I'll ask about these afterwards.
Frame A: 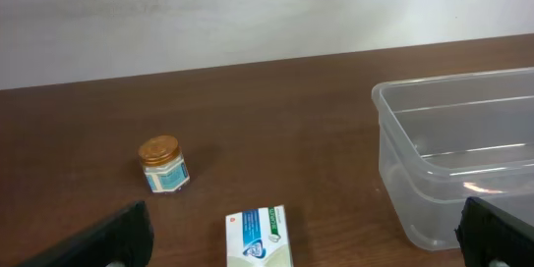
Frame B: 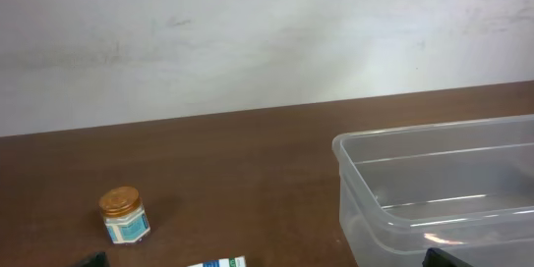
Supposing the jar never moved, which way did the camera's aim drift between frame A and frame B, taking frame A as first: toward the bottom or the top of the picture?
the top

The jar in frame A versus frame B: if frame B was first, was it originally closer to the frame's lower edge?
yes

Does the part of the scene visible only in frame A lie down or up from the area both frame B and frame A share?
down

